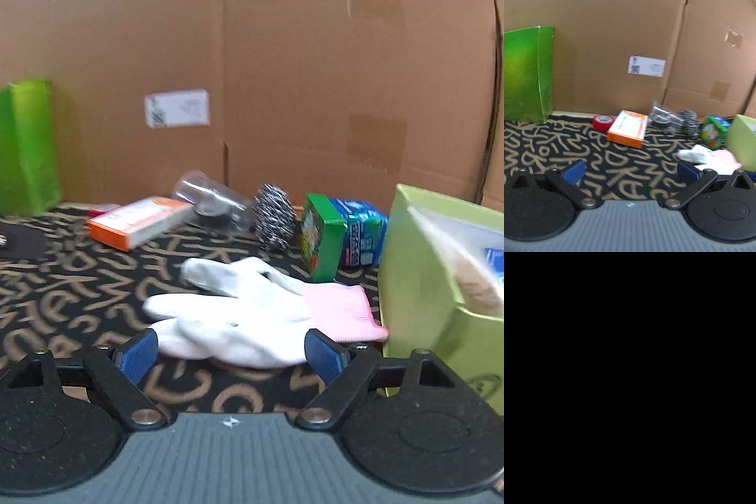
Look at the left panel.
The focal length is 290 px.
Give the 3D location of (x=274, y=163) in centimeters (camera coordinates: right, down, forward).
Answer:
(2.8, -10.6, 33.0)

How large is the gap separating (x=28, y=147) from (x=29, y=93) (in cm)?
8.3

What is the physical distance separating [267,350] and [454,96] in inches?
13.68

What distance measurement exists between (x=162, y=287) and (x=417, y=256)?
199 millimetres

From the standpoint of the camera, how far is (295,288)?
0.224 metres

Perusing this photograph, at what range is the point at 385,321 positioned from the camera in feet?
0.658

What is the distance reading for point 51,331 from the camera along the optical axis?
176 mm

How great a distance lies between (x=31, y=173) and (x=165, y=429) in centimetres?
43.5

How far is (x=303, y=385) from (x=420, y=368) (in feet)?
0.334

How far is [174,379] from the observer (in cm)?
16.0

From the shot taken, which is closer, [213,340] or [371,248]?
[213,340]

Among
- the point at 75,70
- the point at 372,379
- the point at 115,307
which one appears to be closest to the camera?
the point at 372,379

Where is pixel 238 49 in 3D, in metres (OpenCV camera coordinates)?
(-0.011, -0.225, 0.262)

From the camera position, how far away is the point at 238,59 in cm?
26.9

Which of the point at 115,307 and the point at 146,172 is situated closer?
the point at 115,307

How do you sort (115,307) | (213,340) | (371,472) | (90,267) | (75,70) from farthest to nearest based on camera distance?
1. (75,70)
2. (90,267)
3. (115,307)
4. (213,340)
5. (371,472)

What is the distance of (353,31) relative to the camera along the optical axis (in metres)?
0.230

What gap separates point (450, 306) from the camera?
0.103 m

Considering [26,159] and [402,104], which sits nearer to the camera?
[402,104]

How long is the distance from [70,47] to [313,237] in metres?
0.413

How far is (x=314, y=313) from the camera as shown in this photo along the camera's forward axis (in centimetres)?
19.1

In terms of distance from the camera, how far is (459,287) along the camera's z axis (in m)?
0.110

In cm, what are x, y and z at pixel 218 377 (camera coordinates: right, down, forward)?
(-2.0, 7.7, 16.4)
